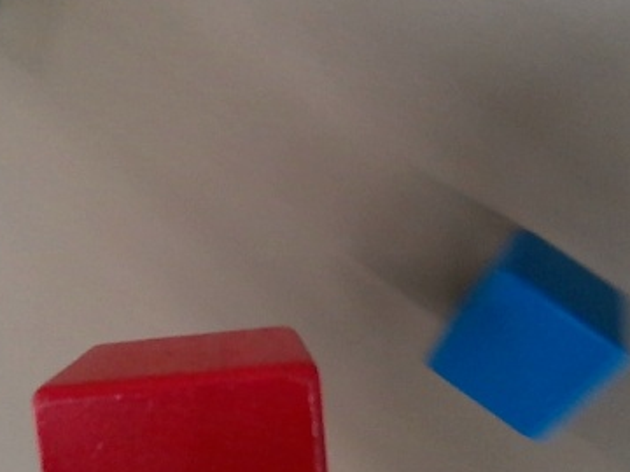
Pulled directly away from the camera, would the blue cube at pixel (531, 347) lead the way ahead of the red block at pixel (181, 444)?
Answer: yes
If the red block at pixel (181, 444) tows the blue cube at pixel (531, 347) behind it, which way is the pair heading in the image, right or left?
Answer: left
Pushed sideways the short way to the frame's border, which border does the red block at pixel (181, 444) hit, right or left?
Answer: left
